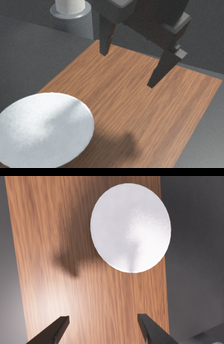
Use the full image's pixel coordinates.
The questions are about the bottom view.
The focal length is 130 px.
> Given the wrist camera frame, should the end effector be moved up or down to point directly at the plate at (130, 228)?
Go up to aim at the plate at (130, 228).
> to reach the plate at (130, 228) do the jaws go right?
Yes.
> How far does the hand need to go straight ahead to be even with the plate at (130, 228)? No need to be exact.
4 inches or so.
